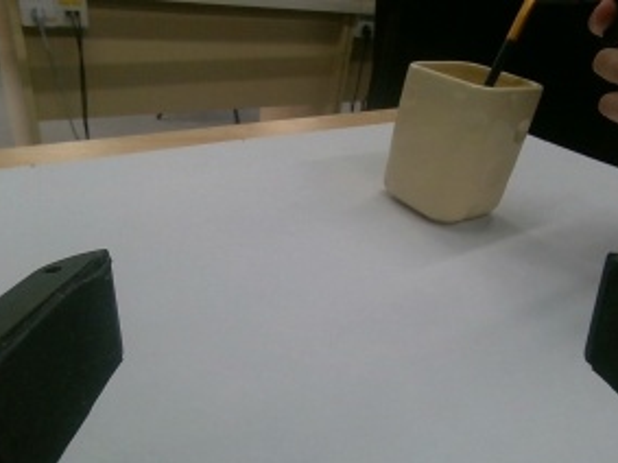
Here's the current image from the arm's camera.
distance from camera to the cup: 339 mm
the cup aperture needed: 98 mm
